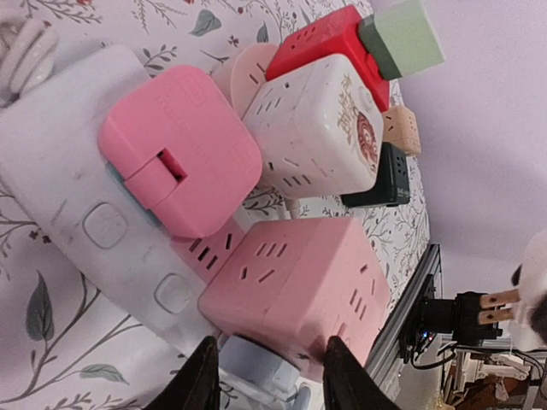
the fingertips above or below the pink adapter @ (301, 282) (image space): Below.
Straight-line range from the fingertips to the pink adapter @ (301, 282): 0.027 metres.
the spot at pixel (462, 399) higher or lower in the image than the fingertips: Lower.
